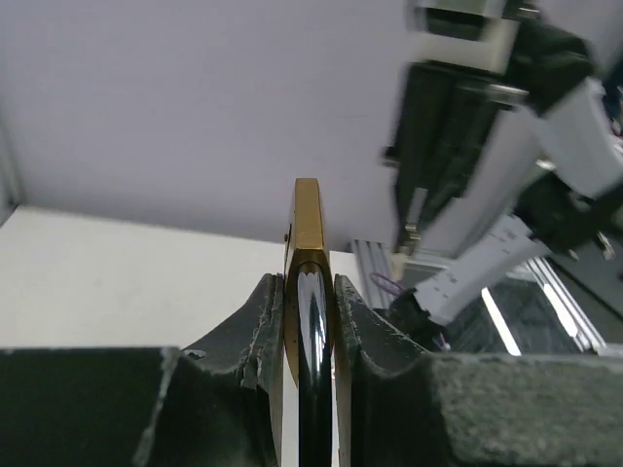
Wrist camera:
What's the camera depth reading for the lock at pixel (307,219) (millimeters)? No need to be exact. 127
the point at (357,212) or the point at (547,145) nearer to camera point at (547,145)
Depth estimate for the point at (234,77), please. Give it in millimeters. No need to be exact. 655
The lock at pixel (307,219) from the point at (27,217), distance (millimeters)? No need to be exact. 824
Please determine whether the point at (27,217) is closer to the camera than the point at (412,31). No
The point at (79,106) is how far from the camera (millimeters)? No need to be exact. 669
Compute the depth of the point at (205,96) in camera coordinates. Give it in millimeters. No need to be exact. 673
